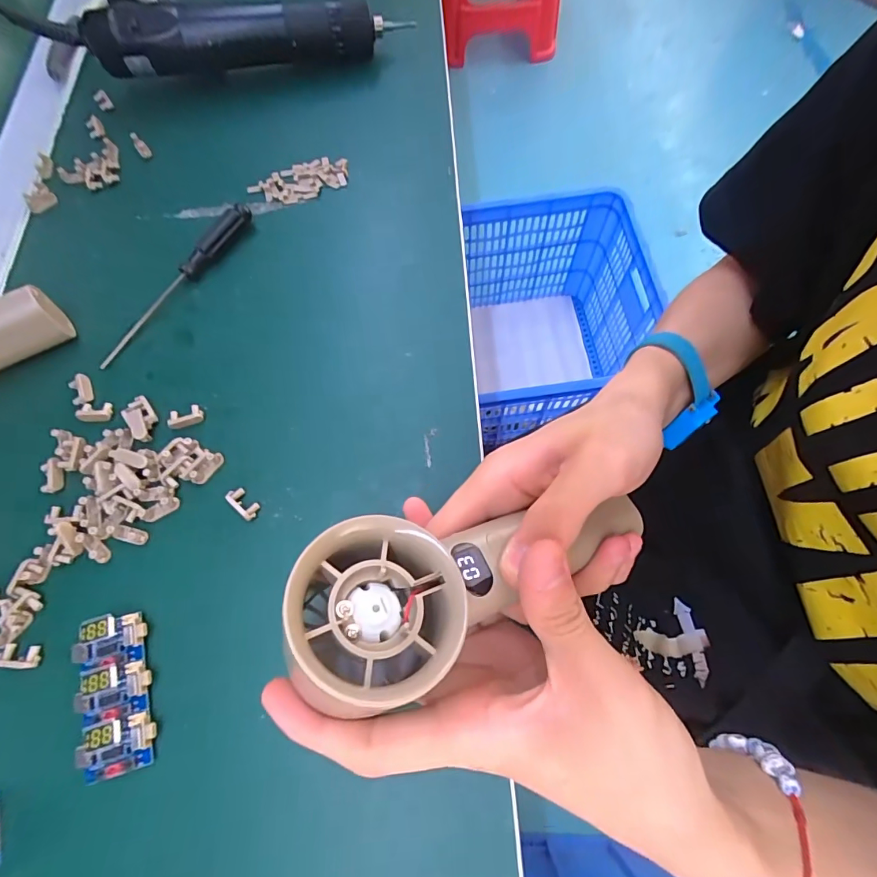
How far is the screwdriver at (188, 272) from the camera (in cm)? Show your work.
Edge pixels: (248, 207), (99, 368)
True size parallel to the image plane ≈ 13.7 cm
Apparent size = √((248 - 99)² + (368 - 207)²) = 219 px
Focal length ≈ 450 px
Distance from the camera = focal length · true size / apparent size = 450 · 13.7 / 219 = 28.2 cm
